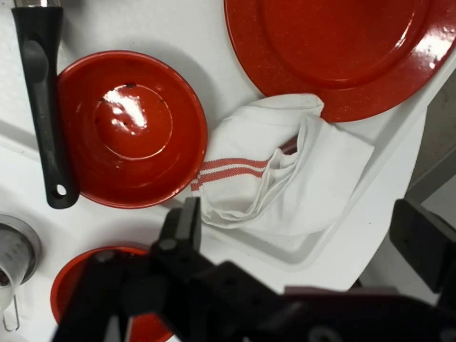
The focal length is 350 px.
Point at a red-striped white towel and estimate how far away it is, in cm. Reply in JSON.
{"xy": [293, 171], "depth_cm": 36.7}
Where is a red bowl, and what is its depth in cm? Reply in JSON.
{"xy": [131, 130], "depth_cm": 40.4}
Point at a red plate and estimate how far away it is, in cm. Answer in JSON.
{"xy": [347, 54], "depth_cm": 38.9}
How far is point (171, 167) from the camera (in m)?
0.408
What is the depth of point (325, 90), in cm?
39.4
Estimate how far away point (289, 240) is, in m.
0.467
